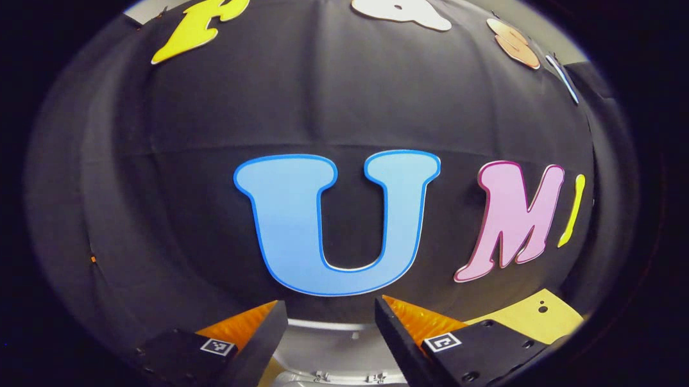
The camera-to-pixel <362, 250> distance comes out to 36.5 centimeters.
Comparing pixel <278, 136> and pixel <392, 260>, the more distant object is pixel <392, 260>.
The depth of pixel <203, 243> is 34.3 centimeters.
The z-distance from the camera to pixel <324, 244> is 35.6 centimeters.
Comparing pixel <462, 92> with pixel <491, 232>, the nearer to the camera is pixel <462, 92>.
